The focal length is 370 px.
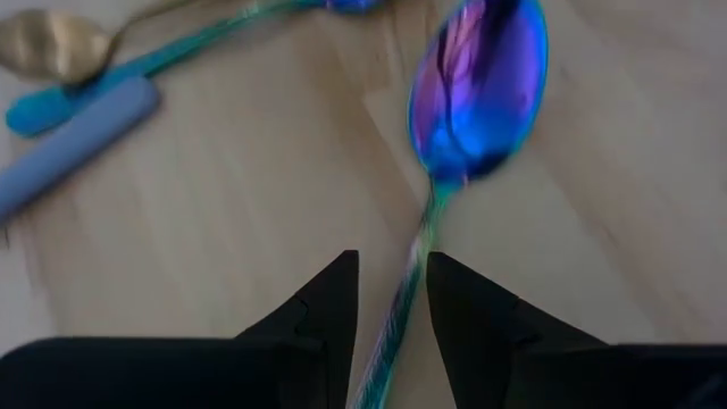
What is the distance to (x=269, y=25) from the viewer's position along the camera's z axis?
157 mm

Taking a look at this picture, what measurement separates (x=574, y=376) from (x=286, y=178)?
0.370 feet

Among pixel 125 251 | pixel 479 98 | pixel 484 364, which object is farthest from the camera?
pixel 125 251

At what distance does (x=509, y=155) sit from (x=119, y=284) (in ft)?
0.482

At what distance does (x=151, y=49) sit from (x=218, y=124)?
0.171ft

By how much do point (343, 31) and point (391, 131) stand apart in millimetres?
50

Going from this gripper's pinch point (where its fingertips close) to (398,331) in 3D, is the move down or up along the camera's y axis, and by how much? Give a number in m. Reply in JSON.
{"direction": "down", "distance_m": 0.021}

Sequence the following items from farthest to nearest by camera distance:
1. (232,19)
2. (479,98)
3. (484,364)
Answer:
(232,19) → (479,98) → (484,364)

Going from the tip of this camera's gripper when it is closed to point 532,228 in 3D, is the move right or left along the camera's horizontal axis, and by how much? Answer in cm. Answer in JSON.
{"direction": "right", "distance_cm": 4.6}

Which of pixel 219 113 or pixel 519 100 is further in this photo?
pixel 219 113

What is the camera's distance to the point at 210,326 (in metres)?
0.126

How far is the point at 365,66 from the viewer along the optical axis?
0.147 m

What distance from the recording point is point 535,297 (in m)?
0.119

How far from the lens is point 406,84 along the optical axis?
0.143m

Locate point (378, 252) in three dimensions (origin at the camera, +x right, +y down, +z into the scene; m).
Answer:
(0.004, 0.015, 0.128)

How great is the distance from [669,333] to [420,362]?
0.254 ft

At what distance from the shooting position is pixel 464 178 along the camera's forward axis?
0.418 ft

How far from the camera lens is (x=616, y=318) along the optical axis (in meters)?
0.115

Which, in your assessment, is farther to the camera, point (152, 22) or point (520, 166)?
point (152, 22)

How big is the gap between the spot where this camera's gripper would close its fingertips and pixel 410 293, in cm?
1.7

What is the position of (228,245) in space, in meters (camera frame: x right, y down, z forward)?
(-0.050, 0.014, 0.133)

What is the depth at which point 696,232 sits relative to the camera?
11.9 centimetres

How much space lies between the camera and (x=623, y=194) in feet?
0.409

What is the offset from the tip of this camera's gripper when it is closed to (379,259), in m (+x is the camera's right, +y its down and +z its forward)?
(-0.005, -0.001, 0.017)

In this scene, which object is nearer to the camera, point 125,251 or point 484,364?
point 484,364

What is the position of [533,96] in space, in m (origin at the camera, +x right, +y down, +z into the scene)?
(0.054, -0.036, 0.118)

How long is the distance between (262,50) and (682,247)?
0.170m
